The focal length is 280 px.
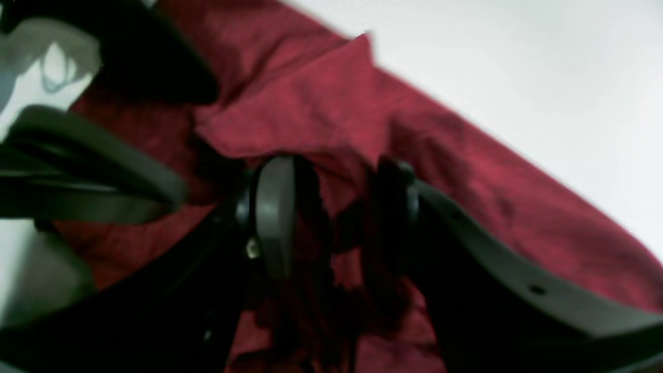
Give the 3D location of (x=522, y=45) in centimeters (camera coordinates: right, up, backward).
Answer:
(10.4, 7.7, -15.4)

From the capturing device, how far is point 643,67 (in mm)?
149

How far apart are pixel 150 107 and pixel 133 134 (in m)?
0.017

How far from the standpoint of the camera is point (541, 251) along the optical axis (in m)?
0.126

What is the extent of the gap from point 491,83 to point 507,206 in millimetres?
72

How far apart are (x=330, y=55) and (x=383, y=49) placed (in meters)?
0.044

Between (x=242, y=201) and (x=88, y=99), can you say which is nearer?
(x=242, y=201)

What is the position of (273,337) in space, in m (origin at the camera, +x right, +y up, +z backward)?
(-0.027, -0.070, -0.131)

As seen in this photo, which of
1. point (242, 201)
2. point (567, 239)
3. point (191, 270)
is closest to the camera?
point (191, 270)

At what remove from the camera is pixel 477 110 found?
0.154 m

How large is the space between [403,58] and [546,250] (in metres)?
0.119

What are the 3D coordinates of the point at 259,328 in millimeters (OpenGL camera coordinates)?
(-33, -65, -130)

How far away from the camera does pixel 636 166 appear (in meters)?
0.147

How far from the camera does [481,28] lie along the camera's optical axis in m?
0.156

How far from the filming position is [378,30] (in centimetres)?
16.0

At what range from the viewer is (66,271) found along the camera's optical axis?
0.172 m

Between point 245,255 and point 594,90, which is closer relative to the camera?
point 245,255

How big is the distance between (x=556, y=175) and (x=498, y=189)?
5.1 cm

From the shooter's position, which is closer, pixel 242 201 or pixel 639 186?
pixel 242 201

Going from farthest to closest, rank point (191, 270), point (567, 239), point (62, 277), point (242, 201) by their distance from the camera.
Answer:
point (62, 277) > point (567, 239) > point (242, 201) > point (191, 270)

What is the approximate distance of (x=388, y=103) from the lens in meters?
0.134

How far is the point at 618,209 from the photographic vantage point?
0.147m

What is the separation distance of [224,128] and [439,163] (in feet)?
0.324
